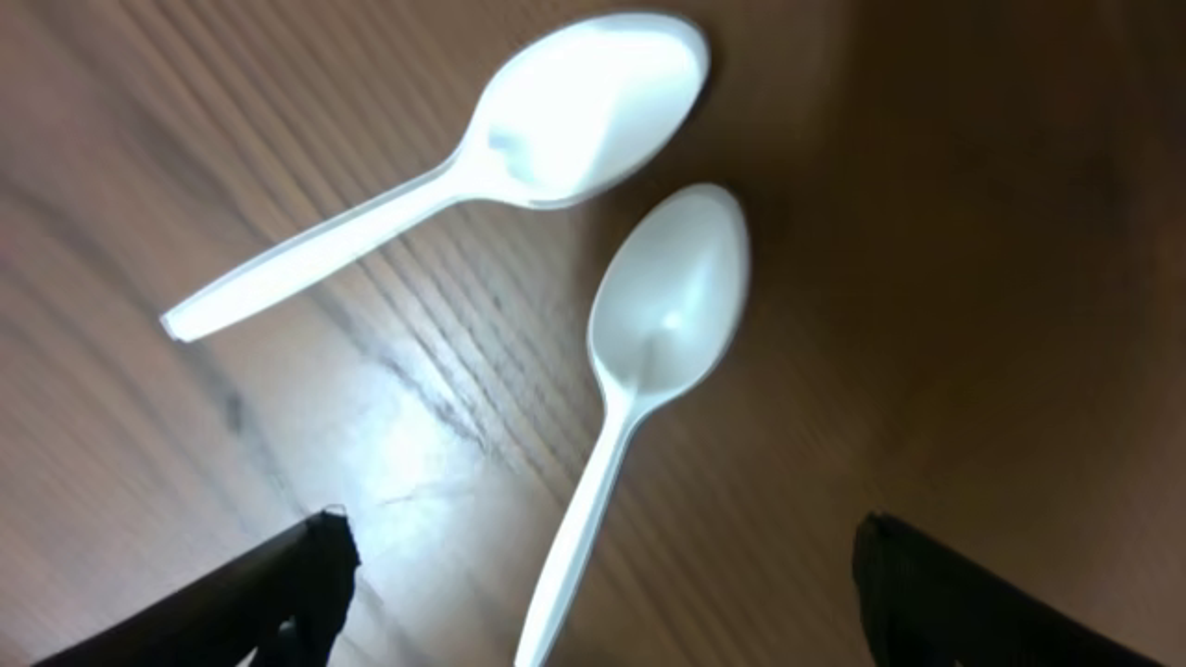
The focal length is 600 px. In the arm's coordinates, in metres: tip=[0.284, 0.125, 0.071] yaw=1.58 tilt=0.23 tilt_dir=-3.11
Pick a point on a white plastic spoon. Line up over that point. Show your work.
White plastic spoon: at (586, 100)
Going straight down, the gripper lands at: (595, 386)
Error right in the picture ≈ -0.003 m
Error up in the picture ≈ 0.078 m
Picture right, in the arm's axes = (cos(yaw), sin(yaw)) = (cos(1.58), sin(1.58)) = (-0.009, 1.000)
Picture up, in the arm's axes = (-sin(yaw), cos(yaw)) = (-1.000, -0.009)
Move = error right * picture right + error up * picture up = -0.003 * (-0.009, 1.000) + 0.078 * (-1.000, -0.009) = (-0.078, -0.004) m
New position = tip + move = (0.284, 0.125) + (-0.078, -0.004) = (0.206, 0.121) m
Length of the move = sqrt((-0.078)^2 + (-0.004)^2) = 0.078 m
Already lined up (within 0.02 m)? 0.078 >= 0.02, so no
